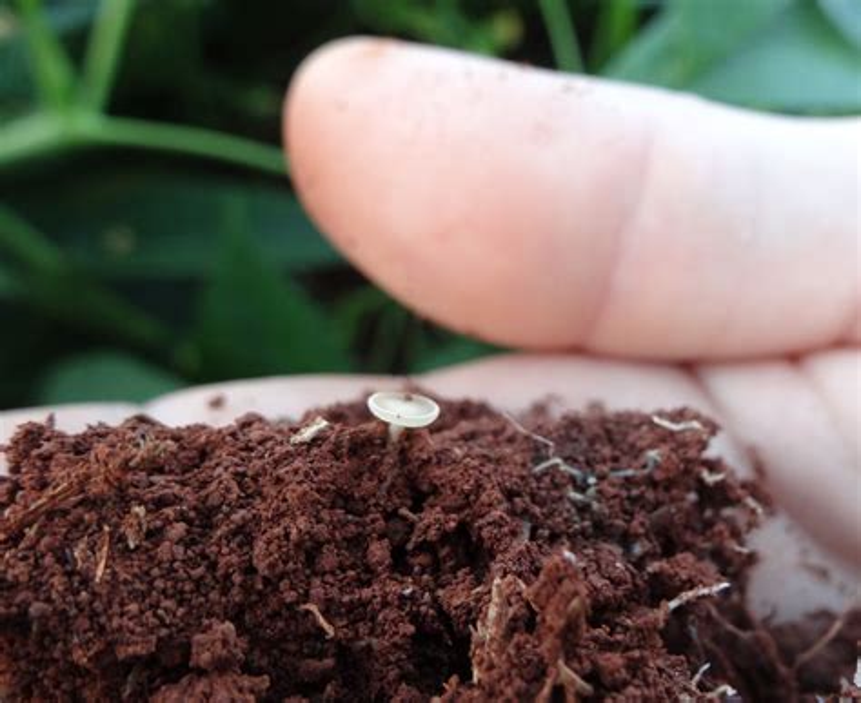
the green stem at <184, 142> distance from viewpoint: 19.3 centimetres.
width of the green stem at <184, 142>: 0.3 centimetres.
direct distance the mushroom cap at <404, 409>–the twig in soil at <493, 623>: 1.6 centimetres.
